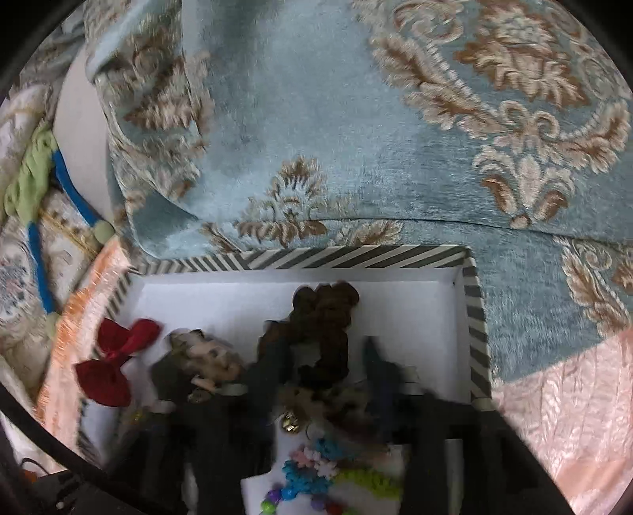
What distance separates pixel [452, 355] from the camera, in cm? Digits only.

12.0

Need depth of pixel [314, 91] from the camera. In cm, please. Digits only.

12.6

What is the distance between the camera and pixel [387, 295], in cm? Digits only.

15.2

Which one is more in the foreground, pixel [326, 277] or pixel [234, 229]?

pixel [326, 277]

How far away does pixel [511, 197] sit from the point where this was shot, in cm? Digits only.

11.2

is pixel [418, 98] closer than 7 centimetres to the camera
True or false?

False.

